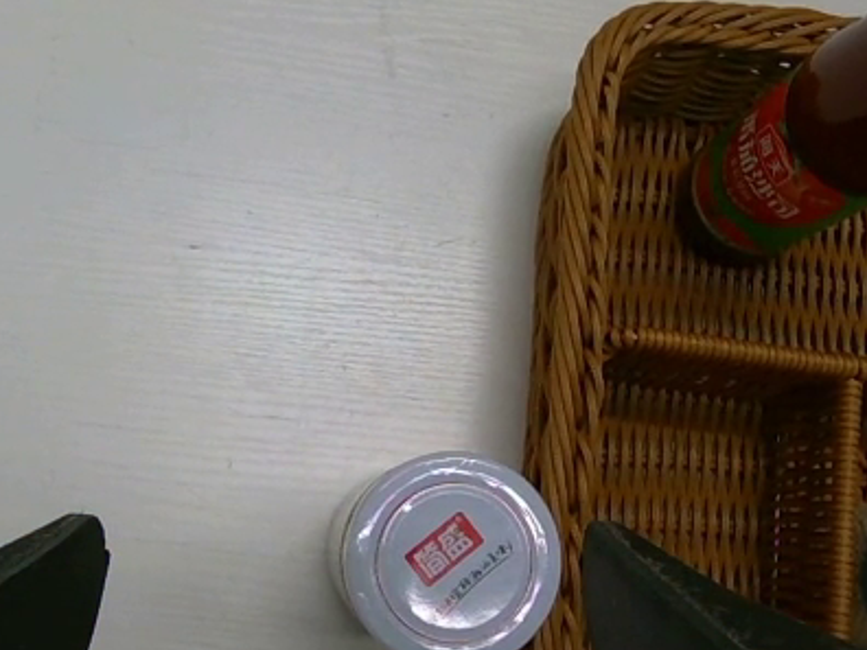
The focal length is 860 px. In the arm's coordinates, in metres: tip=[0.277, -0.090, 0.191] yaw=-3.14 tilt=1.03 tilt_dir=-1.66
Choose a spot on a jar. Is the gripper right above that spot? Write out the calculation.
Jar: at (445, 548)
Spot straight below the gripper: (289, 553)
Error right in the image ≈ 0.039 m
Error up in the image ≈ 0.000 m
Image right, in the arm's axes = (cos(yaw), sin(yaw)) = (cos(-3.14), sin(-3.14)) = (-1.000, -0.002)
Image up, in the arm's axes = (-sin(yaw), cos(yaw)) = (0.002, -1.000)
Move = error right × image right + error up × image up = 0.039 × (-1.000, -0.002) + 0.000 × (0.002, -1.000) = (-0.039, 0.000) m
Target = tip + move = (0.277, -0.090) + (-0.039, 0.000) = (0.238, -0.090) m
Distance to move = √((-0.039)² + 0.000²) = 0.039 m
Lined up (within 0.02 m)? 0.039 ≥ 0.02, so no
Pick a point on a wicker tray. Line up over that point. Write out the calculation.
Wicker tray: at (723, 410)
Spot straight below the gripper: (289, 553)
Error right in the image ≈ 0.173 m
Error up in the image ≈ 0.057 m
Image right, in the arm's axes = (cos(yaw), sin(yaw)) = (cos(-3.14), sin(-3.14)) = (-1.000, -0.002)
Image up, in the arm's axes = (-sin(yaw), cos(yaw)) = (0.002, -1.000)
Move = error right × image right + error up × image up = 0.173 × (-1.000, -0.002) + 0.057 × (0.002, -1.000) = (-0.173, -0.057) m
Target = tip + move = (0.277, -0.090) + (-0.173, -0.057) = (0.104, -0.147) m
Distance to move = √((-0.173)² + (-0.057)²) = 0.182 m
Lined up to begin with (within 0.02 m)? 0.182 ≥ 0.02, so no
